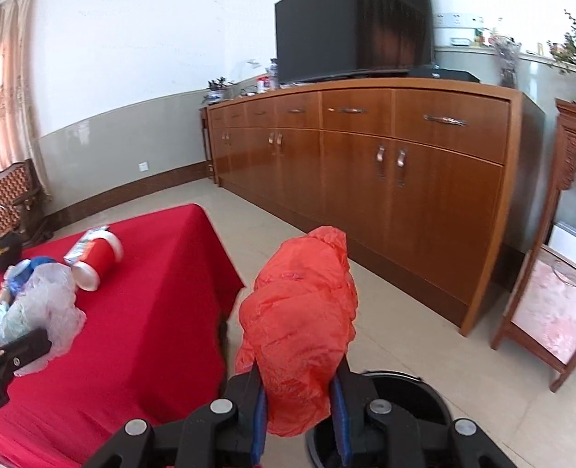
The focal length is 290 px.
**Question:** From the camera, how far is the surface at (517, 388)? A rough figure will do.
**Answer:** Around 54 centimetres.

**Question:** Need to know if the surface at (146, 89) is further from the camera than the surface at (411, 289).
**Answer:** Yes.

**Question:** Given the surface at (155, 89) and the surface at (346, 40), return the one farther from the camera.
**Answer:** The surface at (155, 89).

